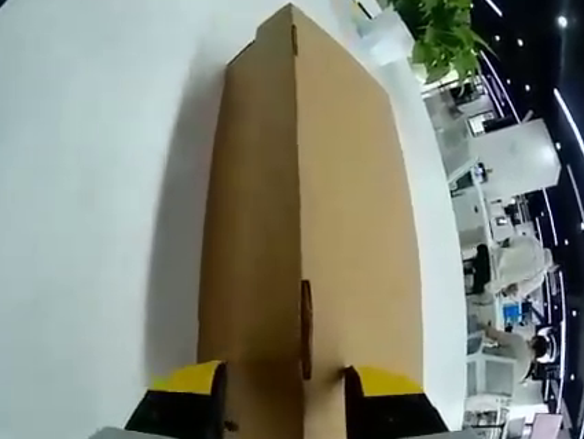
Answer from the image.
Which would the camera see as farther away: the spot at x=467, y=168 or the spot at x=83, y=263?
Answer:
The spot at x=467, y=168 lies farther out.
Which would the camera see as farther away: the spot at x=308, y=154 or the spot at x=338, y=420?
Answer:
The spot at x=308, y=154 lies farther out.
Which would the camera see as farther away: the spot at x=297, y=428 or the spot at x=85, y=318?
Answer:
The spot at x=85, y=318 lies farther out.
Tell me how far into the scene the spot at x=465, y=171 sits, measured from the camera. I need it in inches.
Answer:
It's about 38.5 in away.
